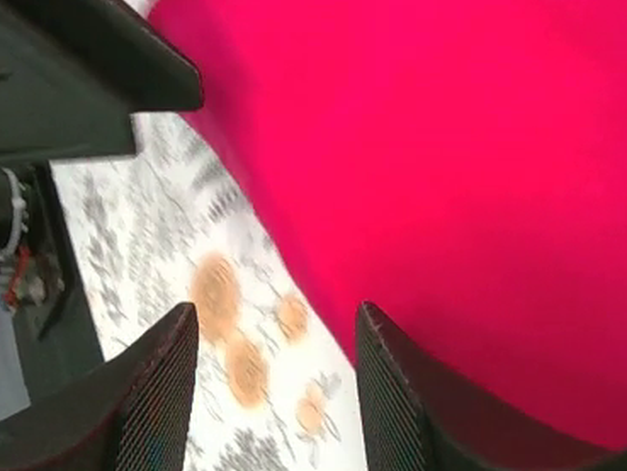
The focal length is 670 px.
Measure how far the surface at (x=357, y=192) and the surface at (x=376, y=14) are from each other. Roughly is fine. Tell me briefly. Straight line: 2 in.
Of the surface at (x=626, y=203) and the surface at (x=357, y=192), which sits deeper in the scene? Tell me briefly. The farther one is the surface at (x=357, y=192).
Please compute the straight-line distance between the surface at (x=626, y=203) and the surface at (x=401, y=67). Roughly is fine. Tell me briefly. 3 in or so.
How much is the distance from the surface at (x=490, y=458) to the surface at (x=422, y=101)? Roughly is fine. Tell me briefly. It's about 5 in.
depth from camera for the surface at (x=422, y=101)
Roughly is fine. Tell me briefly. That's 7 in.
Which is closest to the camera between the surface at (x=29, y=186) and the surface at (x=401, y=67)? Tell me briefly. The surface at (x=401, y=67), by the look of it.
